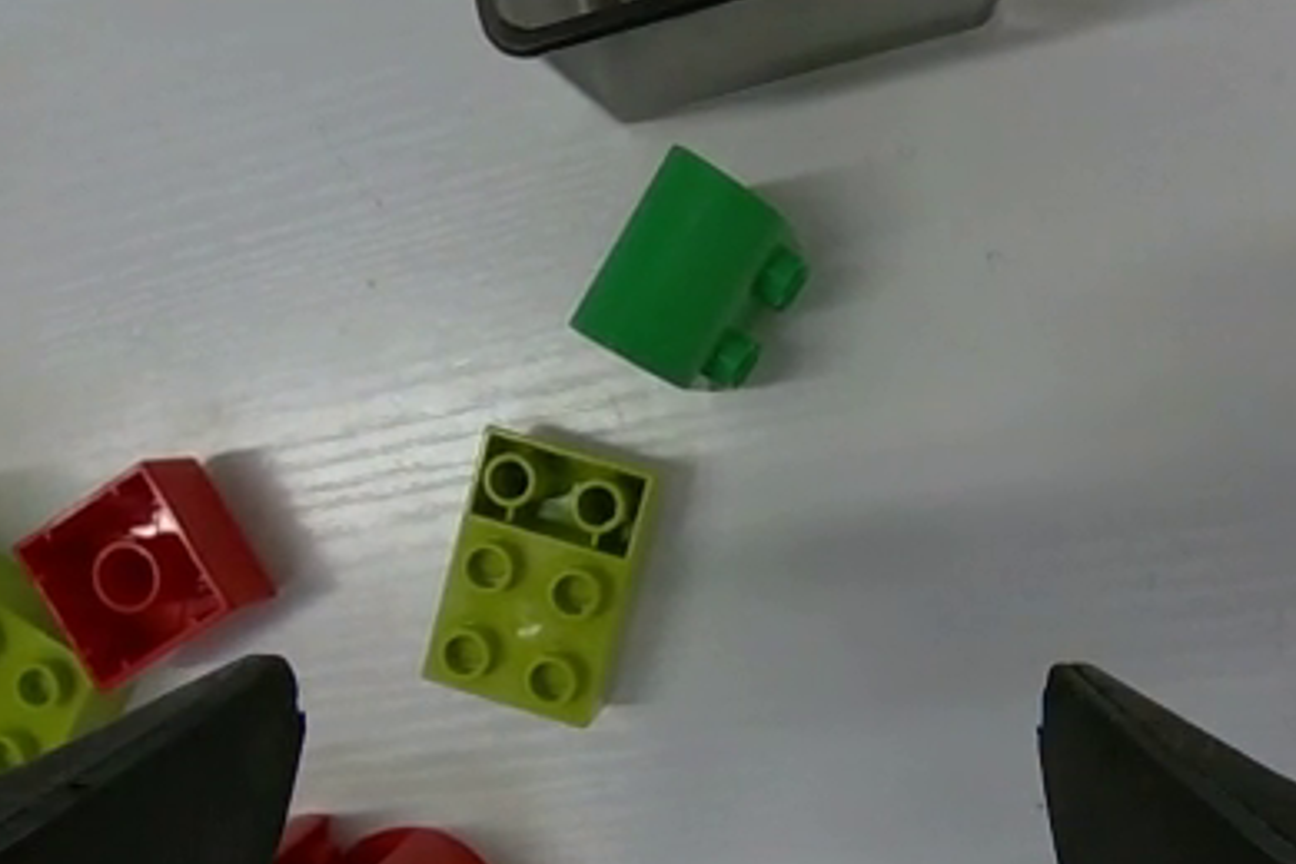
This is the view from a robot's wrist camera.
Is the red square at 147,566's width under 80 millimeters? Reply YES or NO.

YES

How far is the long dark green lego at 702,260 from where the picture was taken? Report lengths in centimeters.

19.8 centimeters

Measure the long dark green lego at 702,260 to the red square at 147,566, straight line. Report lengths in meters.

0.122 meters

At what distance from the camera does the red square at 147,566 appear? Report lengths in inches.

9.5 inches

